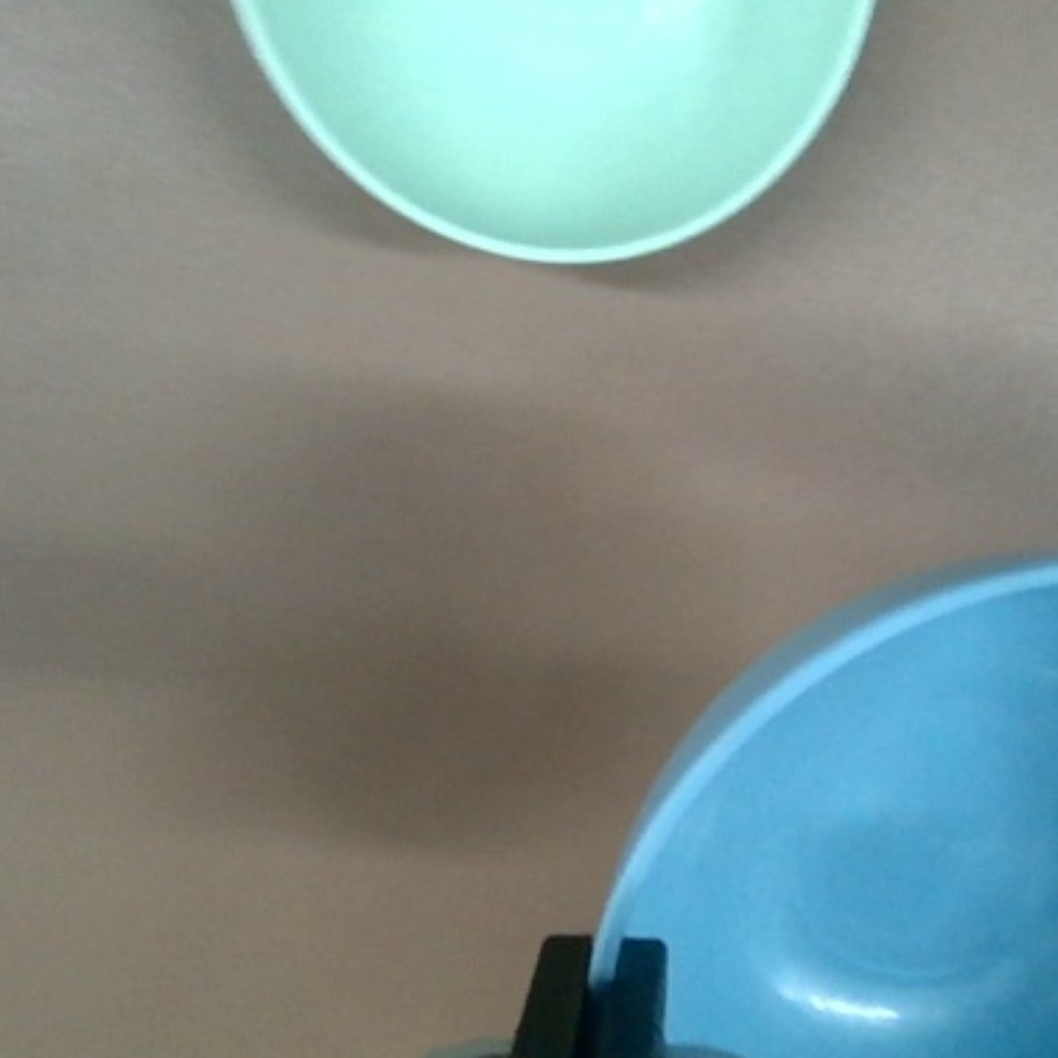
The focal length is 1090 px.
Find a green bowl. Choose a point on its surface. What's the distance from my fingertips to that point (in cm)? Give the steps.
Where the fingertips would meet: at (601, 1040), depth ≈ 16.4 cm
Green bowl: at (552, 102), depth ≈ 26.9 cm
Ahead = object depth − fingertip depth = 26.9 − 16.4 = 10.5 cm
Right of the fingertips ≈ -1.9 cm
Down from the fingertips ≈ -19.4 cm
Total distance = √(ahead² + right² + down²) = √(10.5² + (-1.9)² + (-19.4)²) = 22.1 cm
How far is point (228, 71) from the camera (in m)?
0.266
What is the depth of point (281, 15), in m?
0.223
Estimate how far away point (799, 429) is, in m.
0.314
